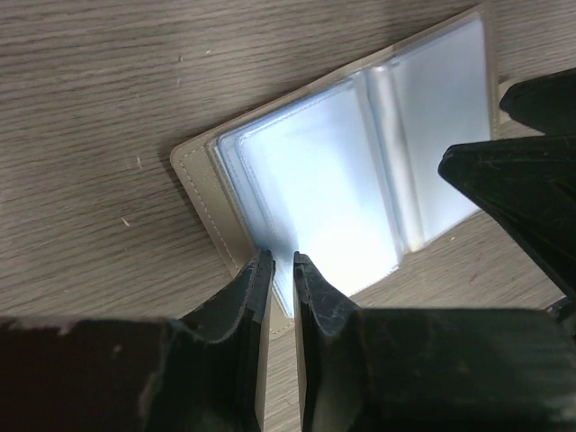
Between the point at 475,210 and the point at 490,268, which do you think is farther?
the point at 490,268

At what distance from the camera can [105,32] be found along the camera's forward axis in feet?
0.35

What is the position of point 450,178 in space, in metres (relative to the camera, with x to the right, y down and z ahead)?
(0.061, -0.015, 0.133)

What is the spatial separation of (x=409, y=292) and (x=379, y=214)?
0.07 meters

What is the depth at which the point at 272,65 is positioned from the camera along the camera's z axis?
13.1cm

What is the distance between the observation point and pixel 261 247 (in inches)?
5.94

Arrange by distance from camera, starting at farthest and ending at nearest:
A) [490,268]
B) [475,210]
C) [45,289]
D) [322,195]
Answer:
[490,268], [475,210], [322,195], [45,289]

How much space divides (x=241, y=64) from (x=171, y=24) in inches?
1.02

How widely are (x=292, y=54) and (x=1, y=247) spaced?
4.75 inches

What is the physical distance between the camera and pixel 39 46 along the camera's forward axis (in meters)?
0.10

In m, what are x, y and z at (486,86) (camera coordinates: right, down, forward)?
(0.098, -0.065, 0.174)

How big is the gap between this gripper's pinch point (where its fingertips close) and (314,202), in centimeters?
2.9

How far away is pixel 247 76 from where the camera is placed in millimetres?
129

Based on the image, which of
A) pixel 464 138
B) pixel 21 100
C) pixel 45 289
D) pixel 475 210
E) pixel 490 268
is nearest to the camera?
pixel 21 100

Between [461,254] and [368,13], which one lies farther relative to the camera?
[461,254]

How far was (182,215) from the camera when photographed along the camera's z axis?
0.445 ft

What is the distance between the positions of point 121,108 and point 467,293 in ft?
0.75

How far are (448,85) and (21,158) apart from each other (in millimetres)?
171

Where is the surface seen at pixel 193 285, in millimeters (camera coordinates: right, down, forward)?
(-40, 28, 148)

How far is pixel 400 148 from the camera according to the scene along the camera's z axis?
161 mm

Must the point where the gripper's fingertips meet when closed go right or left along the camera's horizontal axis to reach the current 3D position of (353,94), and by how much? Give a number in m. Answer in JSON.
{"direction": "right", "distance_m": 0.030}

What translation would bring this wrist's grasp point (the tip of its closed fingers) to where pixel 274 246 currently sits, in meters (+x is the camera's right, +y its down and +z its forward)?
(-0.003, -0.006, 0.003)

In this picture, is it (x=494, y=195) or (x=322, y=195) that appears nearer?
(x=494, y=195)

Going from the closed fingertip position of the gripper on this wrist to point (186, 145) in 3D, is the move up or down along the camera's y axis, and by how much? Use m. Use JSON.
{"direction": "up", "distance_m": 0.044}

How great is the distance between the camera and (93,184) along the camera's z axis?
4.70 inches

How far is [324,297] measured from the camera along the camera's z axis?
93mm
